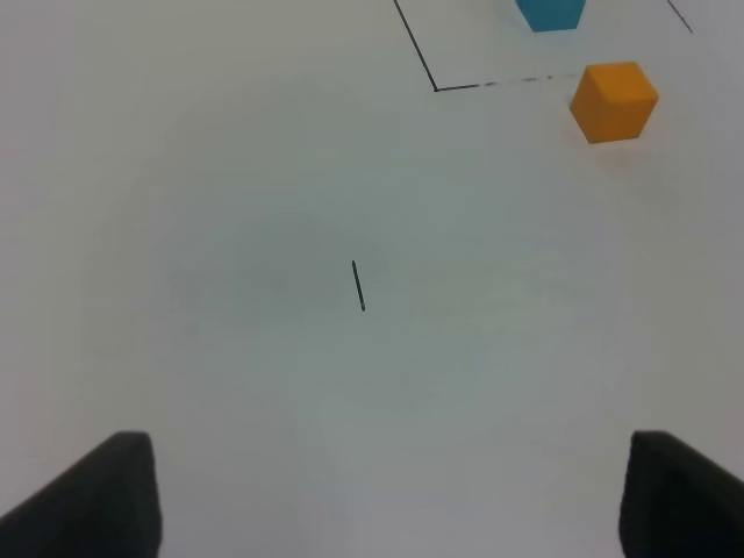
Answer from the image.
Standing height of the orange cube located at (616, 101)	37 millimetres.
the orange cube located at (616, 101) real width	63 millimetres.
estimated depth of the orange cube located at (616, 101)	494 millimetres.
